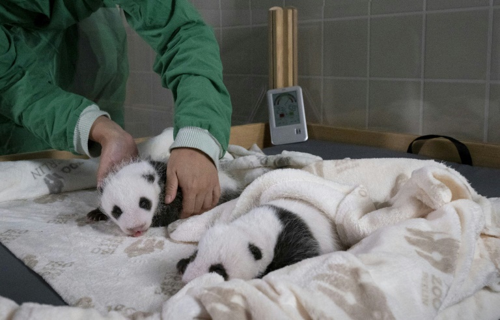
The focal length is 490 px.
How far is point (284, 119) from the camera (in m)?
1.68
